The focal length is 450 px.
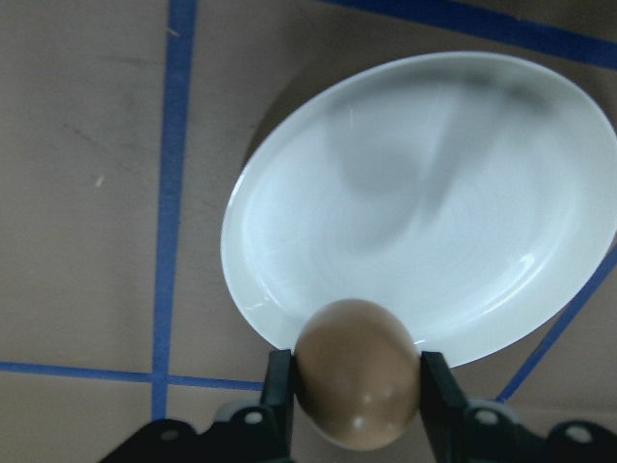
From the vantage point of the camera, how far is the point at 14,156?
194 mm

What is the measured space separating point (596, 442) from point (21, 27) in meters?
0.217

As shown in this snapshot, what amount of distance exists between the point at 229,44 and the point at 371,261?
0.124 m

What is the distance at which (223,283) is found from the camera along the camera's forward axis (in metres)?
0.243

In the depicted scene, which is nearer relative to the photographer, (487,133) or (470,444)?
(470,444)

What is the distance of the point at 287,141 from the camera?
189mm

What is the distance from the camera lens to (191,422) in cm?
31.9

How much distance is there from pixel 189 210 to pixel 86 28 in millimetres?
85

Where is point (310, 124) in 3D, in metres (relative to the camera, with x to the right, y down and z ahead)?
(0.001, -0.044, 0.186)

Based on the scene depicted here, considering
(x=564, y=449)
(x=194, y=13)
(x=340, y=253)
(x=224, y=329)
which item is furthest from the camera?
(x=224, y=329)

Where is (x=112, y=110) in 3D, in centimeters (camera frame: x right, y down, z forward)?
(-8.0, -5.0, 18.5)

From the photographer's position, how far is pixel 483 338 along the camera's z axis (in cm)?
26.2

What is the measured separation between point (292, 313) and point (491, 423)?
158mm

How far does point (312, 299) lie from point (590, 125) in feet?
0.507

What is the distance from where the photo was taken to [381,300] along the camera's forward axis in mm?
252

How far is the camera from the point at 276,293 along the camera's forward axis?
244 millimetres

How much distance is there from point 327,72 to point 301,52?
0.013 metres

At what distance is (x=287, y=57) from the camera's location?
0.176 metres

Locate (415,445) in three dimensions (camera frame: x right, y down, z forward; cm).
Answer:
(8.4, 16.8, 35.3)

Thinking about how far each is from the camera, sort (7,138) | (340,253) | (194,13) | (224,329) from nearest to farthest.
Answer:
(194,13) < (7,138) < (340,253) < (224,329)

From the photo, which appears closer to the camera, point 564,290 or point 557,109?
point 557,109

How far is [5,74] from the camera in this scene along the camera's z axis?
0.572ft

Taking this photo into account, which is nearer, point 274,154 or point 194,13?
point 194,13
